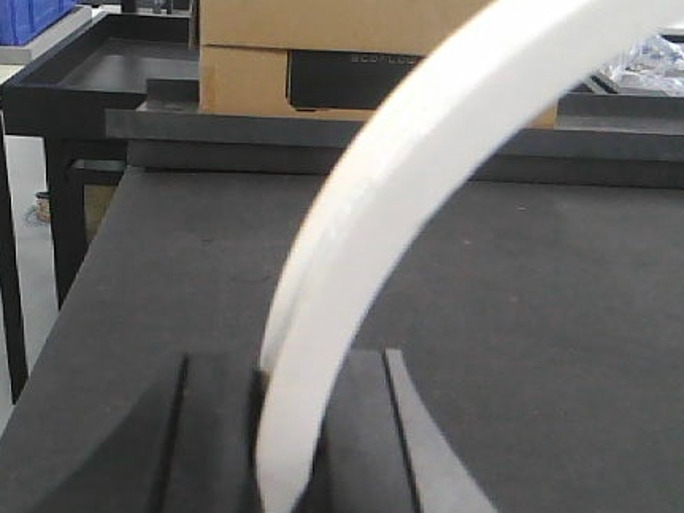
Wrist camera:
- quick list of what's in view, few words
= gripper, curved white piece, dark table, cardboard box, blue bin, clear plastic
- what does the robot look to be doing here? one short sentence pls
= It seems to be handling a curved white strip or tube over a dark table.
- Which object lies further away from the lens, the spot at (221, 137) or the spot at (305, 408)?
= spot at (221, 137)
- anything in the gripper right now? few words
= a curved, glossy white strip or tube
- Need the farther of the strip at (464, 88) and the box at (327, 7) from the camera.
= box
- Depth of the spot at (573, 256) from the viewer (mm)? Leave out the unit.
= 878
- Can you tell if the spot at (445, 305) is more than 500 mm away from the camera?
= Yes.
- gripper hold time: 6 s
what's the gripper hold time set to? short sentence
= The gripper hold time is 6 s.
